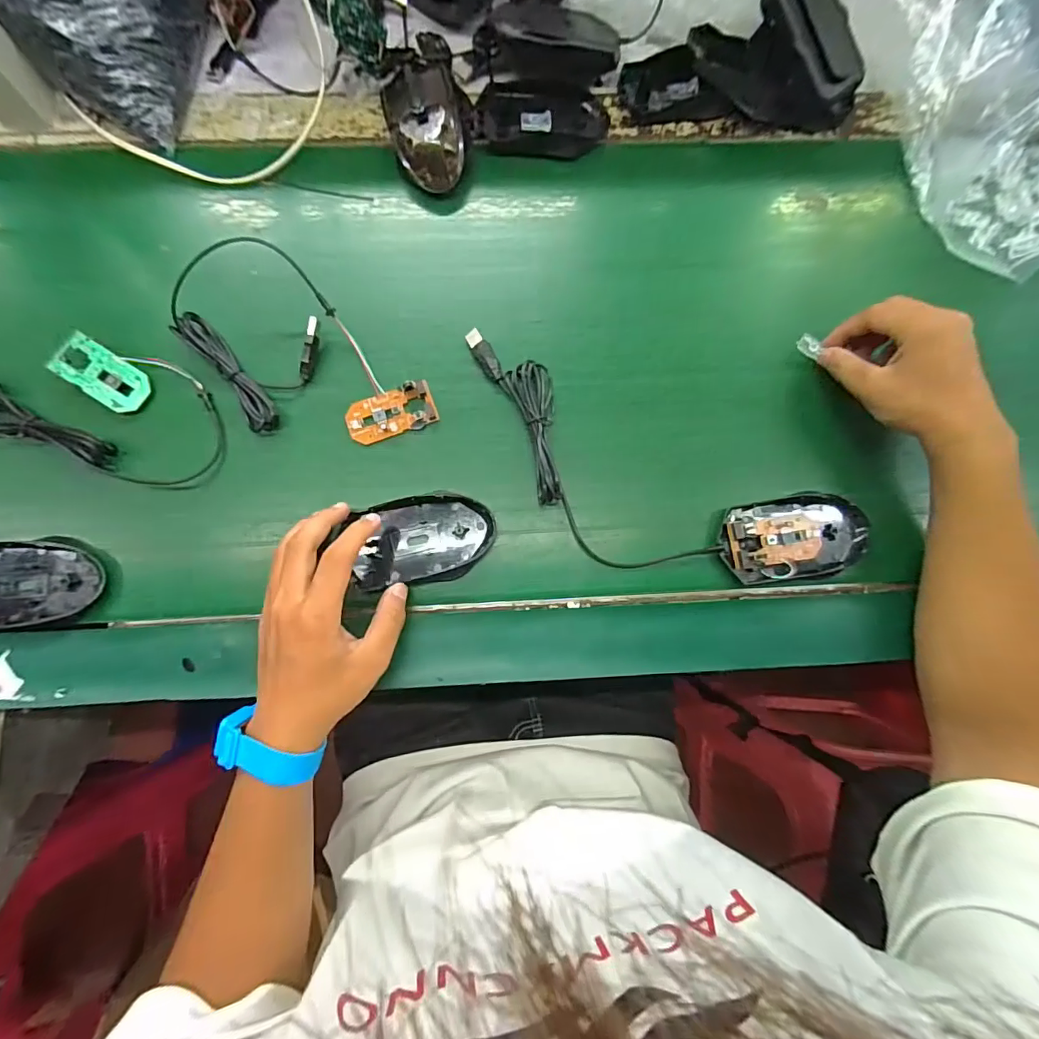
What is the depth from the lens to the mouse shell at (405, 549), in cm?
36.8
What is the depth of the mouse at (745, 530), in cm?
37.9
